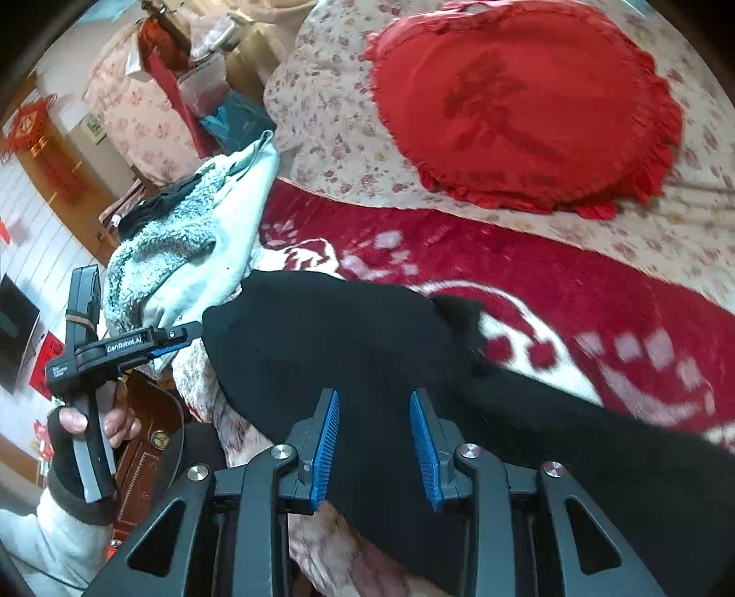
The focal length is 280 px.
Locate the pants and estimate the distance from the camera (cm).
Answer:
(349, 340), 19.3 cm

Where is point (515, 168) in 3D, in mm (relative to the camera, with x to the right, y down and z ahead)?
(168, -180, 258)

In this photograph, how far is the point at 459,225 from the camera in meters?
0.268

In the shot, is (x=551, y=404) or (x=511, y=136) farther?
(x=511, y=136)

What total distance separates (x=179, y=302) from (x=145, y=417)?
1.517 feet

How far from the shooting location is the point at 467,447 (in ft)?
0.259

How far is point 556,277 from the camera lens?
0.183m

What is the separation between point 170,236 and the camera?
384 millimetres

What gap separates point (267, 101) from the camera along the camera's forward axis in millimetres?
631

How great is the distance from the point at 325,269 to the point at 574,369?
26.3cm

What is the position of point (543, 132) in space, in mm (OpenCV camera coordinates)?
(183, -204, 204)

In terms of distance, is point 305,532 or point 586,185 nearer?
point 305,532

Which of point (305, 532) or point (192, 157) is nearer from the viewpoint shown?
point (305, 532)

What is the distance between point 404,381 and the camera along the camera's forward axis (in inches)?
6.28

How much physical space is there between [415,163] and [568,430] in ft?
1.266

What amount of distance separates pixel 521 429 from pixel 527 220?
0.259 meters

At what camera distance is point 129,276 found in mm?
373

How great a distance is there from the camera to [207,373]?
32.6cm
